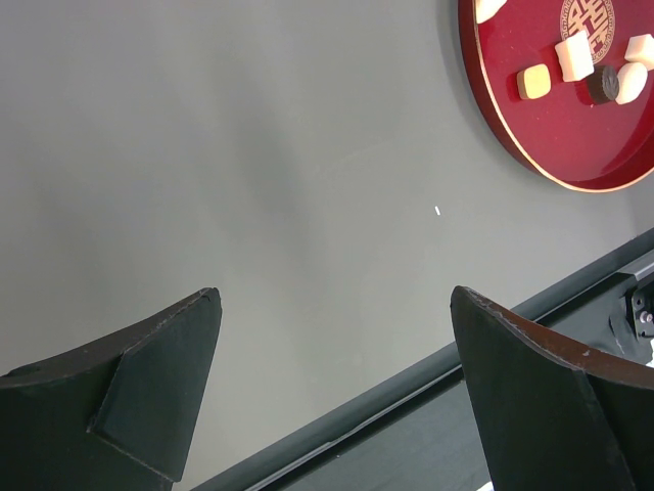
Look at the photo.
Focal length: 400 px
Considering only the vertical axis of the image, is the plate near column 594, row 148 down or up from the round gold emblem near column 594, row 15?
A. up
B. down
B. down
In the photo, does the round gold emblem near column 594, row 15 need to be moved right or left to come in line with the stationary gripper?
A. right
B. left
B. left
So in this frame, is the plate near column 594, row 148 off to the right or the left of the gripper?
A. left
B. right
B. right
